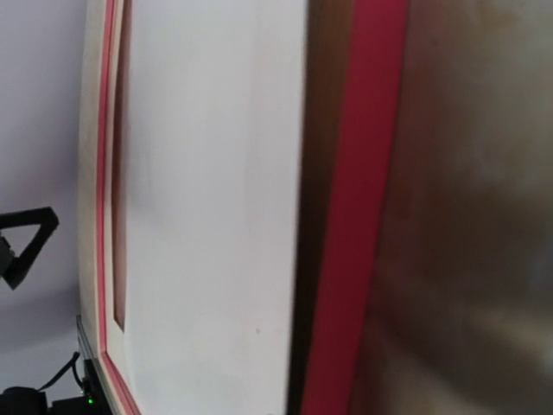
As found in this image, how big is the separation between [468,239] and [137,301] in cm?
27.4

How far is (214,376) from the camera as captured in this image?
0.212 m

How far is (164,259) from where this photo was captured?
26.4 cm

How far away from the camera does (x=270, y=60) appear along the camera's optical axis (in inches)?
6.33

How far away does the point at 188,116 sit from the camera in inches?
9.20

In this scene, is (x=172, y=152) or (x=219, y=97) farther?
(x=172, y=152)

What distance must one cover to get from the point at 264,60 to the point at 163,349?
201 mm

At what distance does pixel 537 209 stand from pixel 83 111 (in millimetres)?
602

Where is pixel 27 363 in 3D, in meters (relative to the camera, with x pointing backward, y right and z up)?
(-0.673, -0.419, -0.266)

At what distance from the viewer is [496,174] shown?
0.294 ft

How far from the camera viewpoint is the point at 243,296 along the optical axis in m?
0.183

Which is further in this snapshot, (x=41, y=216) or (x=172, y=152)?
(x=41, y=216)

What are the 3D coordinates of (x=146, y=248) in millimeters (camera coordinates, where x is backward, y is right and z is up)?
(-292, -85, -28)

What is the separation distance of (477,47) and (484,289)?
55 mm

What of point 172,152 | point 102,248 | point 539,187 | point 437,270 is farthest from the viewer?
point 102,248

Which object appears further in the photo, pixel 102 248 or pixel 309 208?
pixel 102 248

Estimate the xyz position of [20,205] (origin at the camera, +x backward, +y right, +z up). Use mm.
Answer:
(-617, -384, 4)

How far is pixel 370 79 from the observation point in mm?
119

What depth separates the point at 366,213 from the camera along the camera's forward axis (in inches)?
4.83

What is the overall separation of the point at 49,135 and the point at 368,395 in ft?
2.075

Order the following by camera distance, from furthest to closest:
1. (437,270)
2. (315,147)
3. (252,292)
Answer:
(252,292) > (315,147) > (437,270)

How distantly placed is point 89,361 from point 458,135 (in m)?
0.626

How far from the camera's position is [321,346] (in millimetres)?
135
